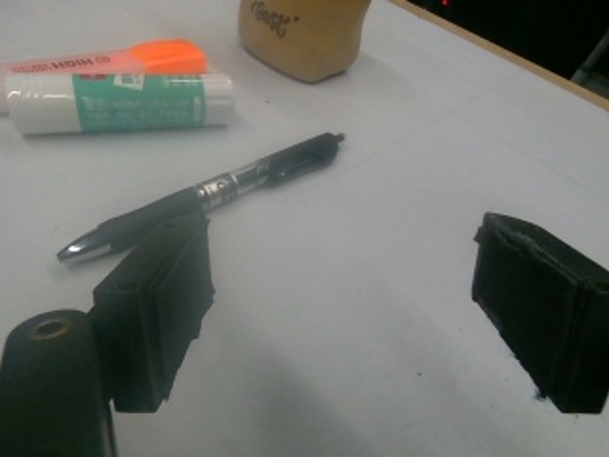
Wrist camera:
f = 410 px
Which one is more distant from the lens: the point at (391,84) or the point at (583,225)?
Answer: The point at (391,84), by depth.
Let me know the depth of the point at (490,419).
Answer: It's 13.7 cm away.
The point at (276,227) is how far from the camera?
Answer: It's 18.0 cm away.
